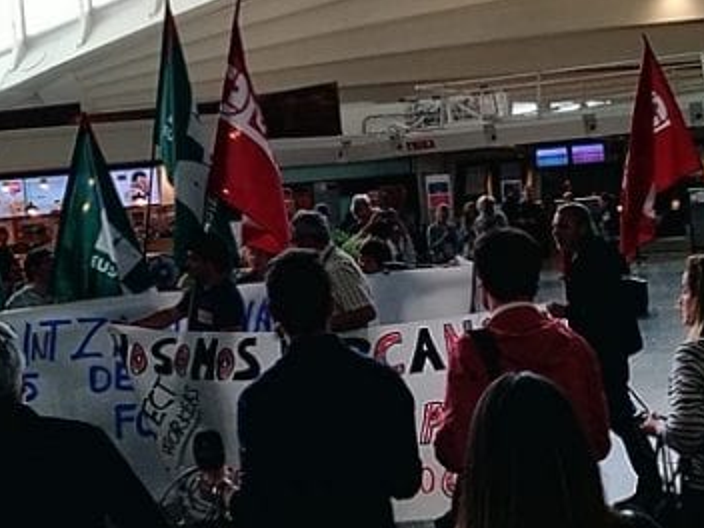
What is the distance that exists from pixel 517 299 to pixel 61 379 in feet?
10.3

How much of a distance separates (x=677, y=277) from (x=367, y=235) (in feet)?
36.2

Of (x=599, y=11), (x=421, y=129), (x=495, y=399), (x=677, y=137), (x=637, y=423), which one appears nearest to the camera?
(x=495, y=399)

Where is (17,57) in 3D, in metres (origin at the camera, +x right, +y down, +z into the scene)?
(-7.63, -4.72, 26.92)

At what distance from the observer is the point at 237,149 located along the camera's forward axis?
6.89 metres

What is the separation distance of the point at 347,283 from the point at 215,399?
96 cm

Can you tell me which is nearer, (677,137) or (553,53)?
(677,137)

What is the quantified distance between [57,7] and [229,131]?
68.6ft

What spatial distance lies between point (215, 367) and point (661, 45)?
931 inches

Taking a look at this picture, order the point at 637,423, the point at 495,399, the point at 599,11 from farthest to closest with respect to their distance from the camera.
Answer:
1. the point at 599,11
2. the point at 637,423
3. the point at 495,399

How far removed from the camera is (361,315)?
6193 mm

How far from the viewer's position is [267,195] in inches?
273

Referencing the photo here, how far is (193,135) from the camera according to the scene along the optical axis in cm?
745

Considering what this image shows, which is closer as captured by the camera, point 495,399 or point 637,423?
point 495,399

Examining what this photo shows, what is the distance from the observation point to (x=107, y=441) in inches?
118

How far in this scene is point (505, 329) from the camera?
3831 mm

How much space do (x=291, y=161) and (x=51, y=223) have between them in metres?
5.94

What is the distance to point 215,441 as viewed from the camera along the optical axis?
5.72 meters

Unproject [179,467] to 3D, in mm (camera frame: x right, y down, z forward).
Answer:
(-888, 1045, 6039)

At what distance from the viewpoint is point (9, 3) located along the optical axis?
27.1 m

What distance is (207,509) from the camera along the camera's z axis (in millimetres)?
6368

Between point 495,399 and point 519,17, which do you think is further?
point 519,17

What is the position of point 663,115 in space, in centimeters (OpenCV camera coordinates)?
(236, -113, 877)
